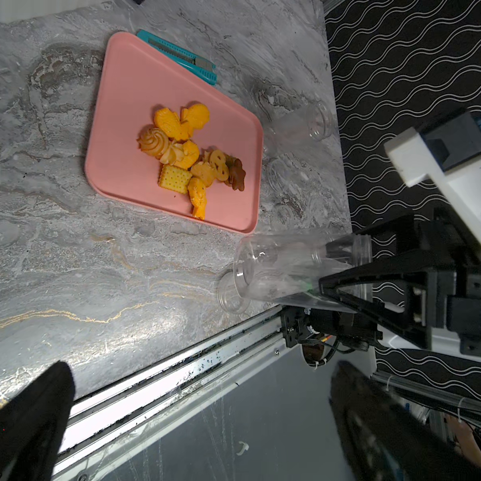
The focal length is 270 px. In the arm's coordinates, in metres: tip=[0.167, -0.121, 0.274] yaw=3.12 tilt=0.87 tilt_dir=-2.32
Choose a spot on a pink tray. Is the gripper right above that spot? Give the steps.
Pink tray: at (144, 82)
Going straight down, the gripper lands at: (59, 304)
Offset right in the image: about 0.089 m
Offset up in the image: about 0.283 m
Image right, in the arm's axes = (cos(yaw), sin(yaw)) = (cos(3.12), sin(3.12)) = (-1.000, 0.022)
Image up, in the arm's axes = (-sin(yaw), cos(yaw)) = (-0.022, -1.000)
Move = offset right * image right + offset up * image up = 0.089 * (-1.000, 0.022) + 0.283 * (-0.022, -1.000) = (-0.095, -0.281) m
Target = tip + move = (0.167, -0.121) + (-0.095, -0.281) = (0.072, -0.402) m
Distance to move = sqrt((-0.095)^2 + (-0.281)^2) = 0.297 m
Lined up (within 0.02 m)? 0.297 >= 0.02, so no
